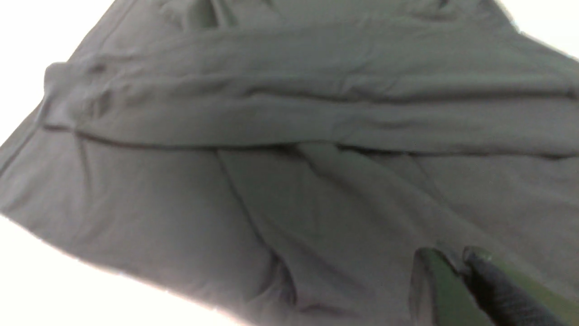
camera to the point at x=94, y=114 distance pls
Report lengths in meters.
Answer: Roughly 0.440 meters.
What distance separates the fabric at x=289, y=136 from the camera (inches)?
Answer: Roughly 15.8 inches.
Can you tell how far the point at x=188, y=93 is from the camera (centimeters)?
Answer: Roughly 43.1 centimeters.
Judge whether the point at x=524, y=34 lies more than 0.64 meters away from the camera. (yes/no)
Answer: No.
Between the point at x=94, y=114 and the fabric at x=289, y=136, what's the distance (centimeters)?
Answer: Roughly 21.4 centimeters.
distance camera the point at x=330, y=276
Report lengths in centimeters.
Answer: Roughly 35.6 centimeters.
